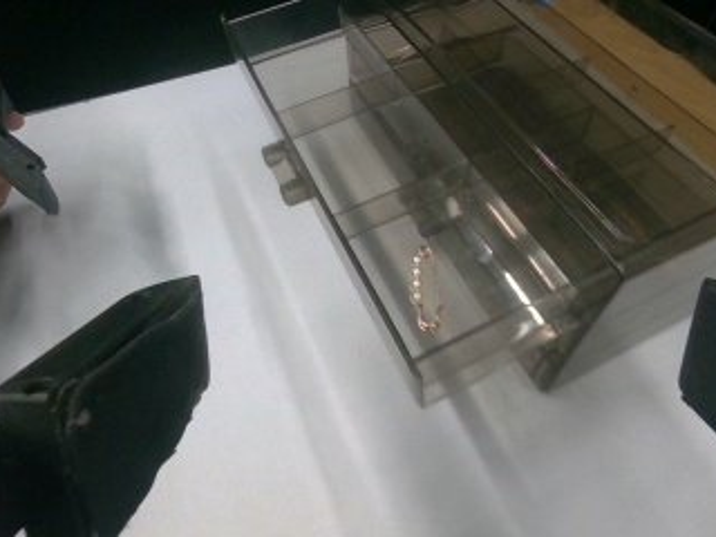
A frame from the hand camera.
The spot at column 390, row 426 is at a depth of 23 centimeters.
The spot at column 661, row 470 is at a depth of 21 centimeters.
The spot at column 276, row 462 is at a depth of 23 centimeters.
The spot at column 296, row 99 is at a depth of 38 centimeters.
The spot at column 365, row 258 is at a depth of 29 centimeters.
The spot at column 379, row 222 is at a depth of 21 centimeters.
